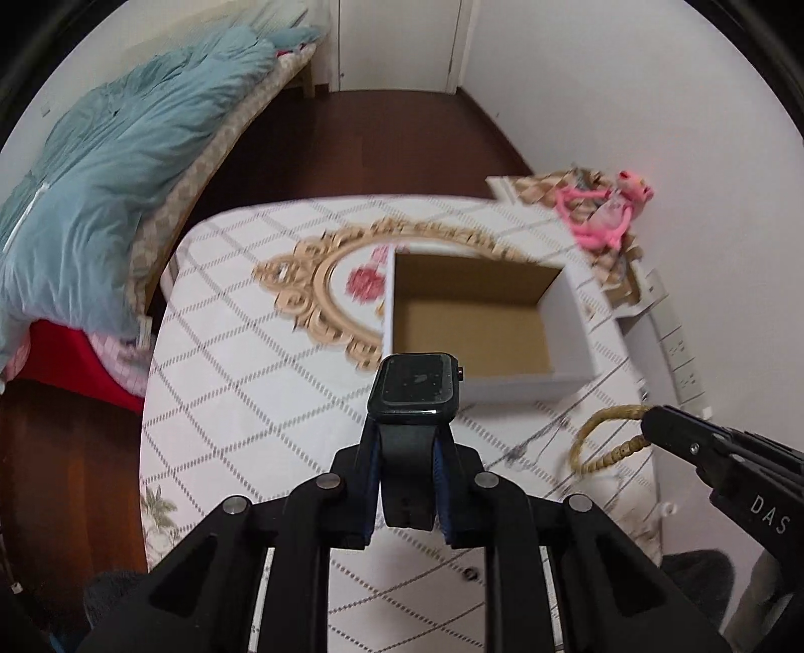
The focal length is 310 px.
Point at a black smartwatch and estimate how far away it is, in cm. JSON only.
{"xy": [414, 389], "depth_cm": 11.4}
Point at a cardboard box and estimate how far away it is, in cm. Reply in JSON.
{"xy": [512, 320], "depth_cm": 31.7}
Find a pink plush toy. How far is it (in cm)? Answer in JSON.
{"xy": [607, 225], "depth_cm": 63.5}
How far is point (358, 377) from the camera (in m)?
0.28
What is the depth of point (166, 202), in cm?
38.7
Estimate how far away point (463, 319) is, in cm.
31.3
